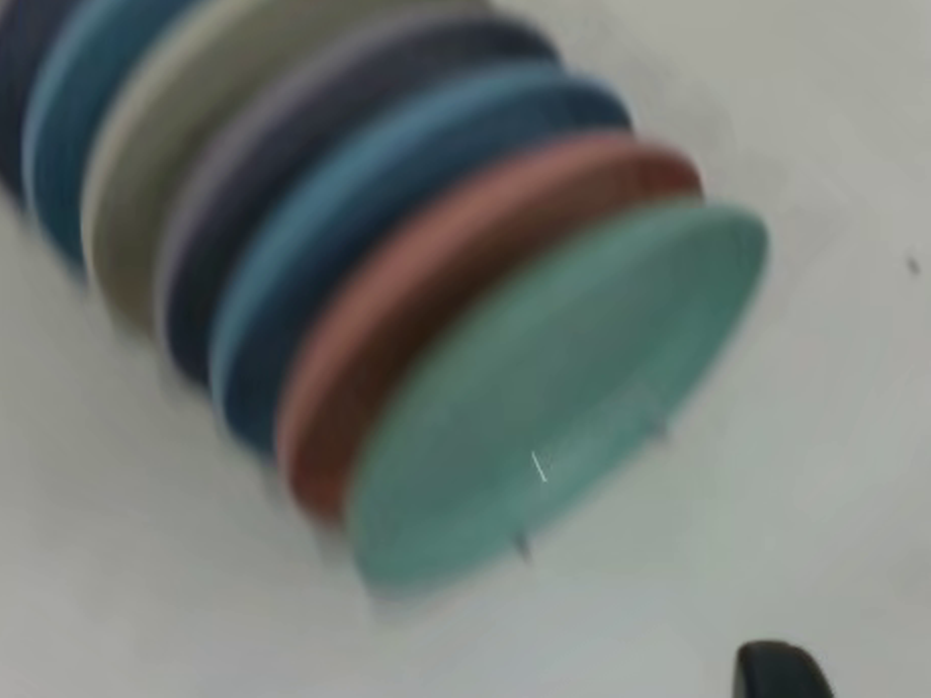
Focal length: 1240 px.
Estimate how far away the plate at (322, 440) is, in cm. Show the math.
Actual span ≈ 16.2 cm
Edge pixels: (278, 456), (632, 138)
Apparent span = √((632 − 278)² + (456 − 138)²) = 476 px
Depth = focal length × actual span / apparent span = 1240 × 16.2 / 476 = 42.2 cm
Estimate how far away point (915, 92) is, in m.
0.599
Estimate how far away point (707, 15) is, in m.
0.612
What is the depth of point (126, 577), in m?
0.555
